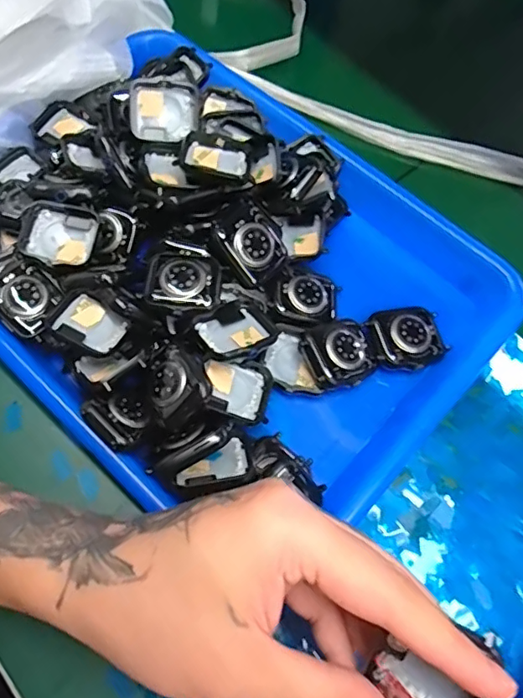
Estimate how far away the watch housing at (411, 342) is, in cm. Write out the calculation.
Endpoints: (368, 338), (441, 338)
Real size ≈ 4.4 cm
Apparent size = 441 − 368 = 73 px
Focal length ≈ 540 px
Depth = focal length × real size / apparent size = 540 × 4.4 / 73 = 32.5 cm
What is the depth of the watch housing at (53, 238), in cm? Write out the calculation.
Endpoints: (18, 235), (97, 234)
Real size ≈ 4.6 cm
Apparent size = √((97 − 18)² + (235 − 234)²) = 79 px
Depth = focal length × real size / apparent size = 540 × 4.6 / 79 = 31.4 cm
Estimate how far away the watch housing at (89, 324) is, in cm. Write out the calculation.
Endpoints: (63, 307), (118, 347)
Real size ≈ 3.8 cm
Apparent size = √((118 − 63)² + (347 − 307)²) = 68 px
Depth = focal length × real size / apparent size = 540 × 3.8 / 68 = 30.2 cm
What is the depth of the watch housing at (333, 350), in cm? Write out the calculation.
Endpoints: (324, 323), (353, 385)
Real size ≈ 3.9 cm
Apparent size = √((353 − 324)² + (385 − 323)²) = 68 px
Depth = focal length × real size / apparent size = 540 × 3.9 / 68 = 31.0 cm
